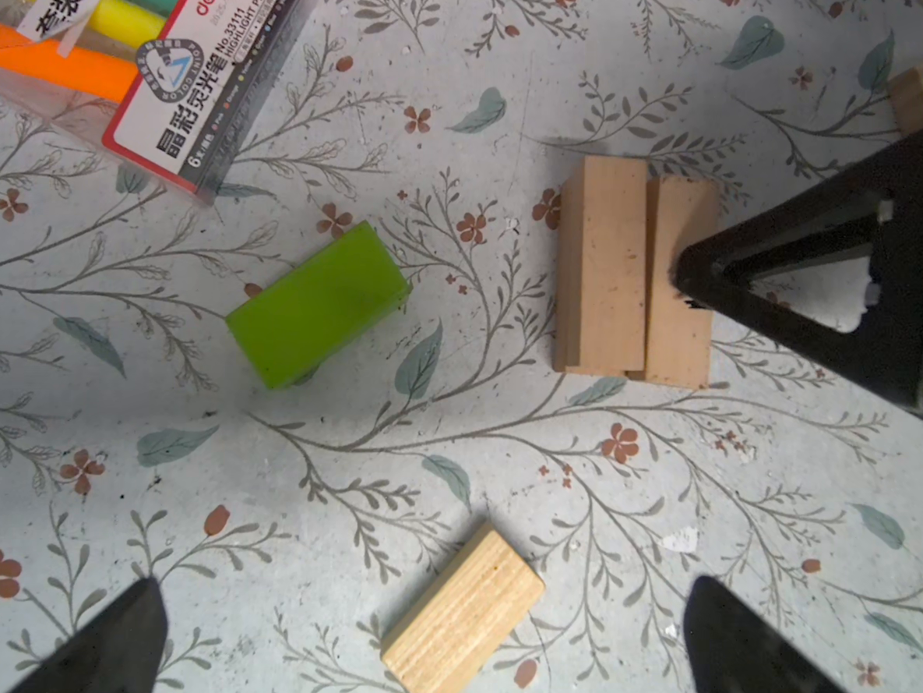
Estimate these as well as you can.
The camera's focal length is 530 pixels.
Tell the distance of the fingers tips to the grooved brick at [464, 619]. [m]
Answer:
0.116
